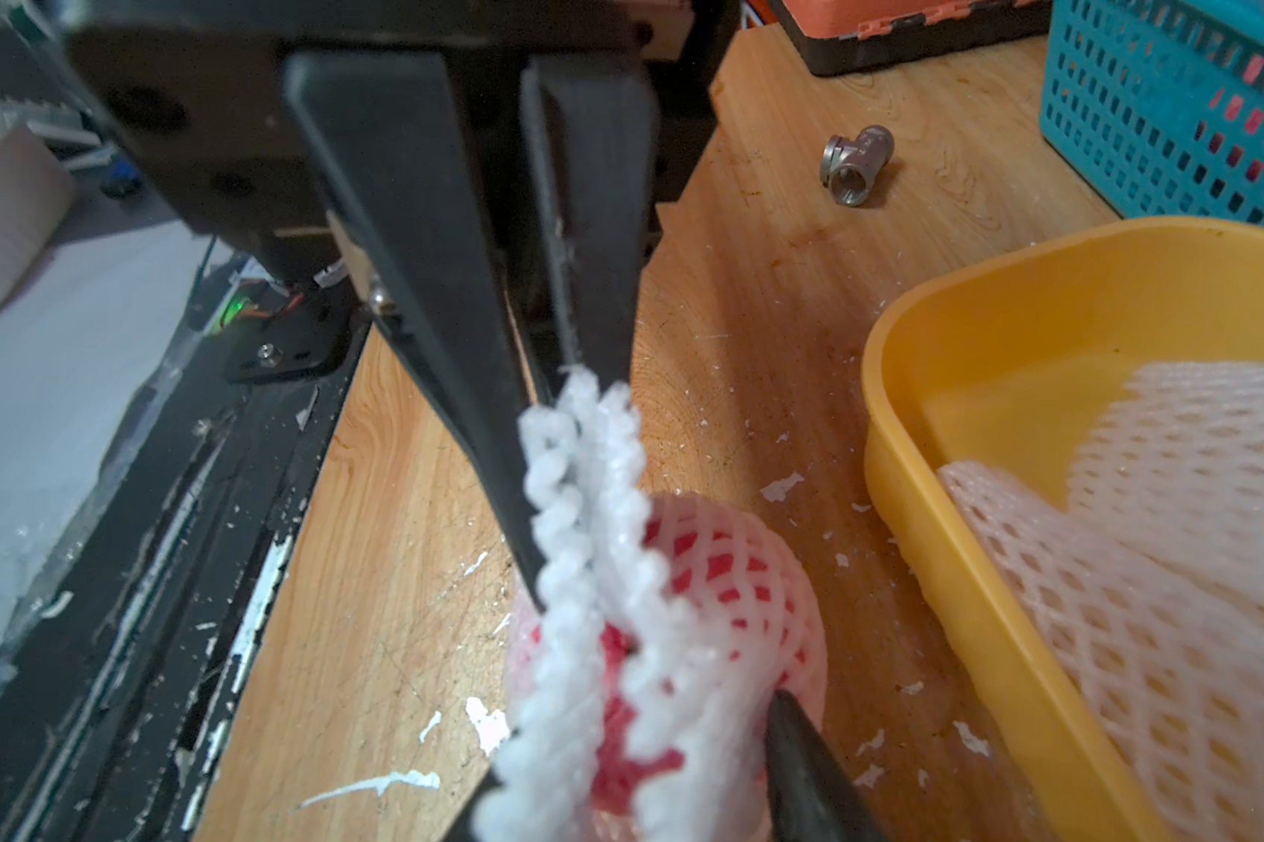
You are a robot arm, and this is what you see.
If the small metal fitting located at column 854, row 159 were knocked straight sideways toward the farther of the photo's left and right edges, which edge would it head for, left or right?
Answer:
left
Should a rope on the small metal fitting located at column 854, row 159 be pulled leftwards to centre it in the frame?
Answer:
yes
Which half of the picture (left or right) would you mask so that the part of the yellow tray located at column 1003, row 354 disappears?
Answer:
right
